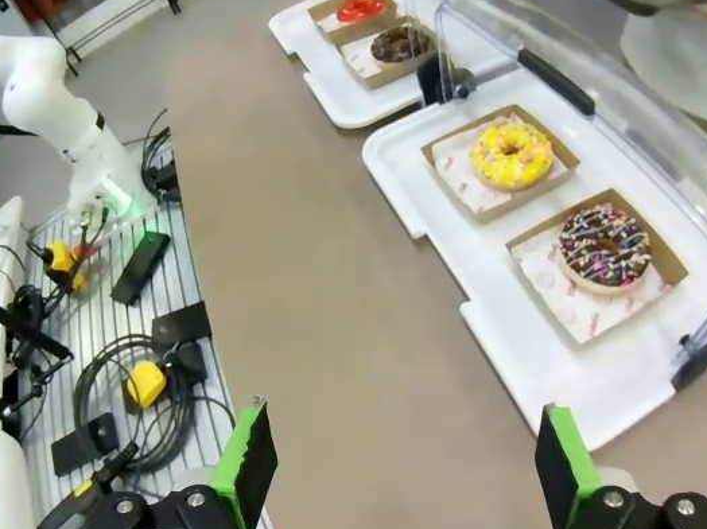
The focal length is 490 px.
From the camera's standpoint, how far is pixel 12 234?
3.202ft

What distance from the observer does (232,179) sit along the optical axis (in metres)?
0.690

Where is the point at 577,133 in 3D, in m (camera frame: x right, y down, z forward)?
(0.280, -0.167, 0.555)

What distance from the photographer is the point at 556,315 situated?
43.6cm

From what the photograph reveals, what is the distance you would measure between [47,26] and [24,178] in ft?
5.217

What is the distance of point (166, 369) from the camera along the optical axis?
0.691 meters

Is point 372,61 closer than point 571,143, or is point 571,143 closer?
point 571,143

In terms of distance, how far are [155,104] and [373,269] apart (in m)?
2.569

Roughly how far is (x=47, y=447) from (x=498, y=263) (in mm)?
787

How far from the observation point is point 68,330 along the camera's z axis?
2.717 ft

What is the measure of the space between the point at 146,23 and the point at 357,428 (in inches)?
165.69

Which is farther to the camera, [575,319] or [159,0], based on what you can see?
[159,0]

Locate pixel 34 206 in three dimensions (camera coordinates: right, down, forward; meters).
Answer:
(-1.955, -0.362, 2.523)

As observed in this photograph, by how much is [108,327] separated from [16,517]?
22.53 inches

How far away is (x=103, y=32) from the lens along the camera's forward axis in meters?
3.571

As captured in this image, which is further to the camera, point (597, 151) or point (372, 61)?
point (372, 61)

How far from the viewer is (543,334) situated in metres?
0.436

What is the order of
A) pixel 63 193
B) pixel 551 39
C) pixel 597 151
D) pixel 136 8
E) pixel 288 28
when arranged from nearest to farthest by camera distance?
pixel 551 39, pixel 597 151, pixel 288 28, pixel 63 193, pixel 136 8

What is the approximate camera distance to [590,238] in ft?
1.414

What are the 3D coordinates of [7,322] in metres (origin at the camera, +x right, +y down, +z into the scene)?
(-0.495, 0.078, 0.568)

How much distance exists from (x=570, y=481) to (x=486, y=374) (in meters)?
0.354

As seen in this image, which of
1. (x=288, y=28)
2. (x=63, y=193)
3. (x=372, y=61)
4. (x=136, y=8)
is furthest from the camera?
(x=136, y=8)

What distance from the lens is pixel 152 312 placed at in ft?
2.601
